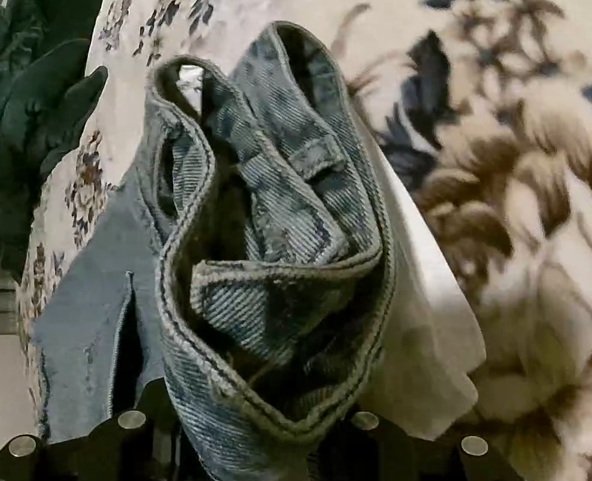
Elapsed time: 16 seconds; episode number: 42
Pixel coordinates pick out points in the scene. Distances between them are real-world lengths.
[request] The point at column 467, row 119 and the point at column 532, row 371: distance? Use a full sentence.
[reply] Taking depth into account, the point at column 467, row 119 and the point at column 532, row 371 are 0.090m apart.
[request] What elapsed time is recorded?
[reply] The recorded elapsed time is 16 seconds.
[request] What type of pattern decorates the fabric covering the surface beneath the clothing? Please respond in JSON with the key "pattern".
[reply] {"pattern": "floral"}
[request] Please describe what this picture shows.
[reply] A bunched-up blue denim garment is held up by a dark gripper above a floral-patterned bedspread, with other fabric items lying nearby.
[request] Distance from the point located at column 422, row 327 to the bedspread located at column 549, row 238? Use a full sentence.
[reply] The direct distance between the bedspread located at column 549, row 238 and the point located at column 422, row 327 works out to 0.052m.
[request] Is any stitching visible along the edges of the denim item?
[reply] Yes, stitching is visible.
